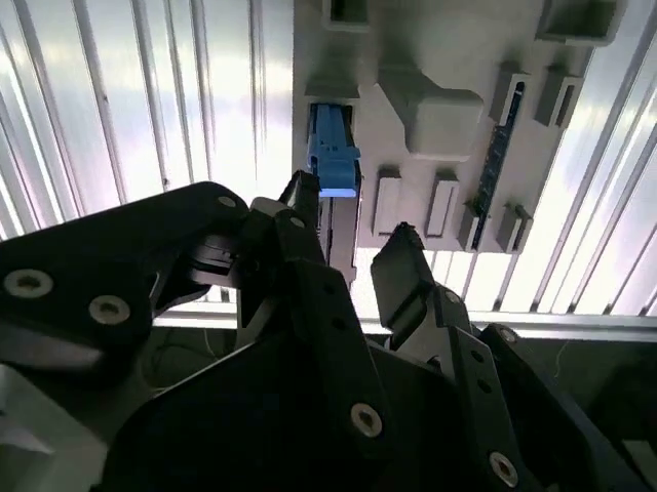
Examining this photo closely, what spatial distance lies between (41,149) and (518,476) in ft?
1.290

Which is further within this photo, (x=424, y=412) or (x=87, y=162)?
(x=87, y=162)

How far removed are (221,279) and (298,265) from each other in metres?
0.028

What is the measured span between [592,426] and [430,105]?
0.129m

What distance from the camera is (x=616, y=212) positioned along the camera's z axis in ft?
1.198

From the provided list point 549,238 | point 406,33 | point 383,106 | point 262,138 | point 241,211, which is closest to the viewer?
point 241,211

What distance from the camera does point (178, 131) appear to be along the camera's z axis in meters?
0.325

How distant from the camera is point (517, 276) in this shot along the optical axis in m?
0.403

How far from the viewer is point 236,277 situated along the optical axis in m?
0.110

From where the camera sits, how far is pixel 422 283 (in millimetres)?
124

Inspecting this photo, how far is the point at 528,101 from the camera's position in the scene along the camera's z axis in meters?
0.305

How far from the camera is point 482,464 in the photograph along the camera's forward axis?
0.212 feet

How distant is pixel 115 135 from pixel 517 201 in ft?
1.117

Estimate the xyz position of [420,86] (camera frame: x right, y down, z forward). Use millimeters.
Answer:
(47, -80, 205)

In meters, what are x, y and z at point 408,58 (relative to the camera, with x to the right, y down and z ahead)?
(0.058, -0.133, 0.291)

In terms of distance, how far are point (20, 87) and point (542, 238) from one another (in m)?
0.455

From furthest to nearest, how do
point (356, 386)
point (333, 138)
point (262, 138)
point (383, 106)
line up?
point (262, 138), point (383, 106), point (333, 138), point (356, 386)

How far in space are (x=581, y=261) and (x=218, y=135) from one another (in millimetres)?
357

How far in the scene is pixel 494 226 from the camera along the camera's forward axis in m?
0.361

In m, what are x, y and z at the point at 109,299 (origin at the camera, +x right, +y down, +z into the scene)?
(-0.035, 0.009, 0.066)

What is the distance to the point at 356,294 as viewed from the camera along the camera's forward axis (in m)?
0.411

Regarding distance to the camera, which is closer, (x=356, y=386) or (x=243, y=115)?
(x=356, y=386)

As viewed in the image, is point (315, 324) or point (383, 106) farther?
point (383, 106)
